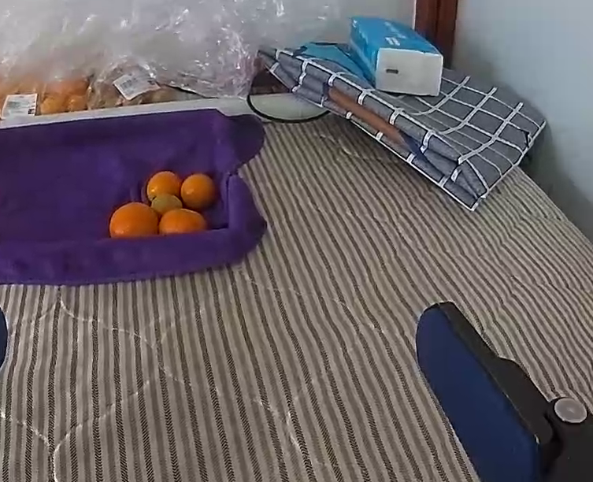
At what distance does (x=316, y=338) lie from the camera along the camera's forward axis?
353 mm

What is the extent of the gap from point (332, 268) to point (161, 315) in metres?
0.146

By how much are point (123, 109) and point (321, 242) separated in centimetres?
29.3

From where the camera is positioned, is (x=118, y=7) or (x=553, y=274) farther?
(x=118, y=7)

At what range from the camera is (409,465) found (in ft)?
0.933

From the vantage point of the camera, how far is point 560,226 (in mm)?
462

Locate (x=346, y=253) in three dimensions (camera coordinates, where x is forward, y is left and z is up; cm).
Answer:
(42.2, -4.4, -1.2)

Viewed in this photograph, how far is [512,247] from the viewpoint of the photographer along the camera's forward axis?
1.438 ft

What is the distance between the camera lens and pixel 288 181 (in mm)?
494

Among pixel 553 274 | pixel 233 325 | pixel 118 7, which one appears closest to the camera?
pixel 233 325

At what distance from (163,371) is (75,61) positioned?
1.517 feet

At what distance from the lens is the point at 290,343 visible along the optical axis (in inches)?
13.76

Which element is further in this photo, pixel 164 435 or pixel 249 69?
pixel 249 69

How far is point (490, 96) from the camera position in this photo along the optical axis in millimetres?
592

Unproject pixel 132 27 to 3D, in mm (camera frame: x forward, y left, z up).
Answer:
(562, 209, 276)

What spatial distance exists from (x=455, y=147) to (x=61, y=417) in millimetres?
415

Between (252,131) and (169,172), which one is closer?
(169,172)

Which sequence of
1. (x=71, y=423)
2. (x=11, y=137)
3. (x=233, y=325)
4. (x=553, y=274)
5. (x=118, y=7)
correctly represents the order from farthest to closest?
(x=118, y=7)
(x=11, y=137)
(x=553, y=274)
(x=233, y=325)
(x=71, y=423)

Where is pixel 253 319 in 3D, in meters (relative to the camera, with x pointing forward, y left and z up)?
(0.367, 0.032, -0.060)

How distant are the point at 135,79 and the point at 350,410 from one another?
0.469 meters

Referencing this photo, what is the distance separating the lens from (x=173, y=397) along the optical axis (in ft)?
1.015

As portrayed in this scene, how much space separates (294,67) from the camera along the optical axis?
548mm

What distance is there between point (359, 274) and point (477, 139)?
241 mm
